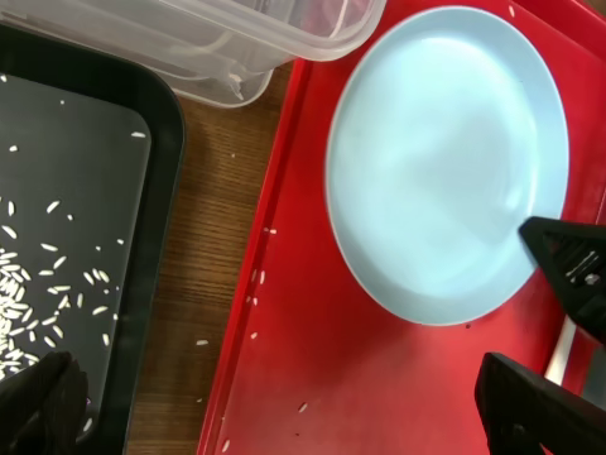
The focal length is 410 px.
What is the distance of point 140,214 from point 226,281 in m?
0.057

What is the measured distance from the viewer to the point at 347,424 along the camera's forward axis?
257mm

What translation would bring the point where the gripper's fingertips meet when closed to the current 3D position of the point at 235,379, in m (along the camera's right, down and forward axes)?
(-0.031, 0.049, 0.127)

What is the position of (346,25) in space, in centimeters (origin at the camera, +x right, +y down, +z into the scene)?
(1.2, -5.6, 11.3)

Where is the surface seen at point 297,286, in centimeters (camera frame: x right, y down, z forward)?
(-0.4, 3.3, 23.2)

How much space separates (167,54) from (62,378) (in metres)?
0.152

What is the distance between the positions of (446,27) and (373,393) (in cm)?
22.9

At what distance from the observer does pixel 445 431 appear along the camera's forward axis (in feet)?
0.963

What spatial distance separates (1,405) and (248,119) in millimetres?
171

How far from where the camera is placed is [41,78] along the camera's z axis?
0.167m

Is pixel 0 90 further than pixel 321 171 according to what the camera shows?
No

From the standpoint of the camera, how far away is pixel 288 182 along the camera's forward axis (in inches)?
8.80

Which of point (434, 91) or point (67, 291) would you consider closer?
point (67, 291)

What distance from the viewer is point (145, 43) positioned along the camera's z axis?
179mm

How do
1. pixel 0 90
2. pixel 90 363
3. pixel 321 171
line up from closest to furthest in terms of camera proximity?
pixel 0 90, pixel 90 363, pixel 321 171

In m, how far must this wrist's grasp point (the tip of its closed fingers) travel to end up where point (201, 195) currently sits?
0.131

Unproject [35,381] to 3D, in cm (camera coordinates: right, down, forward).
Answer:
(-5.2, 3.0, 7.6)

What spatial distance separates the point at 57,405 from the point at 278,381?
164mm

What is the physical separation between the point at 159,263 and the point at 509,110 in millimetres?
246

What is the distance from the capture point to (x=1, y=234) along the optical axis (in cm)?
16.9

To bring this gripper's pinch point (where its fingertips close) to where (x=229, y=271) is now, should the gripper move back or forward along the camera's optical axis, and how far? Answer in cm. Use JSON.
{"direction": "forward", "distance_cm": 12.2}

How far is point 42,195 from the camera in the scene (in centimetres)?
17.4

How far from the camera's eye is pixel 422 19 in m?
0.237

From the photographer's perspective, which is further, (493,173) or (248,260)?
(493,173)

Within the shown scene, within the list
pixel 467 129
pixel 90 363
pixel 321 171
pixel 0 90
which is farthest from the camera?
pixel 467 129

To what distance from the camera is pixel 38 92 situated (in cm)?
16.9

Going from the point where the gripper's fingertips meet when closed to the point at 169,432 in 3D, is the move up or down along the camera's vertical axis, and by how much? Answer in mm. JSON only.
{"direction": "down", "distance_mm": 75}
